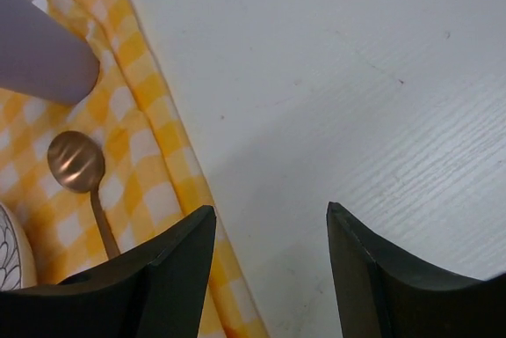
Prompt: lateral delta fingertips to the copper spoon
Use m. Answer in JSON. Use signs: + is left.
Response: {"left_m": 0.159}

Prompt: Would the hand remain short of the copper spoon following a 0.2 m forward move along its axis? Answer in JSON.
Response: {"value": false}

